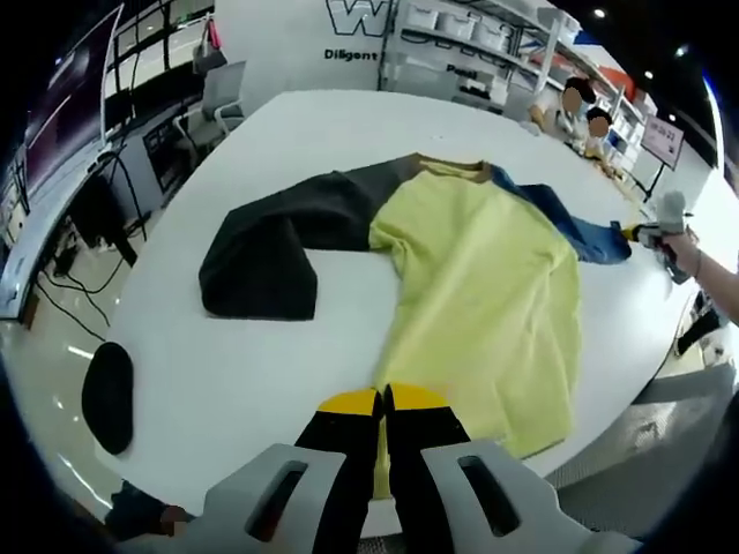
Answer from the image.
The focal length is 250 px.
Q1. What's the z-distance of the garment @ <485, 289> from the camera?
[1] 5.2 inches
[2] 12.4 inches
[3] 8.1 inches
A1. [3] 8.1 inches

Q2. Along the viewing direction, how far away is the surface at <413, 181>?
[1] 12.1 inches
[2] 6.2 inches
A2. [1] 12.1 inches

Q3. How much depth separates the surface at <183, 377> from the surface at <569, 230>?
[1] 6.1 inches
[2] 11.5 inches
A3. [1] 6.1 inches

Q4. i need the depth for the surface at <549, 357>
[1] 6.6 inches
[2] 13.3 inches
A4. [1] 6.6 inches

